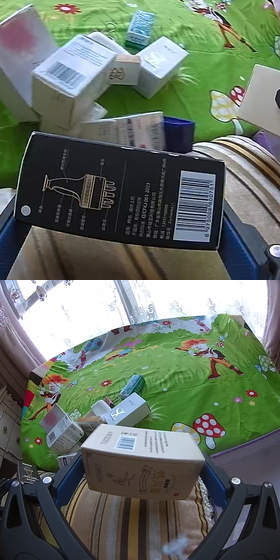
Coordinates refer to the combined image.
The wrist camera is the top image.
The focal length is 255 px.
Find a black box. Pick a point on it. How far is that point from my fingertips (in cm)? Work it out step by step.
Where the fingertips would meet: at (117, 194), depth ≈ 13.1 cm
Black box: at (118, 193), depth ≈ 9.3 cm
Forward = object depth − fingertip depth = 9.3 − 13.1 = -3.8 cm
Right of the fingertips ≈ 0.1 cm
Down from the fingertips ≈ -1.0 cm
Distance = √(forward² + right² + down²) = √((-3.8)² + 0.1² + (-1.0)²) = 3.9 cm
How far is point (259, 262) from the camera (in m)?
0.07
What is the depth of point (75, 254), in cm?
12.2
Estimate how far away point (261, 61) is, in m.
0.46
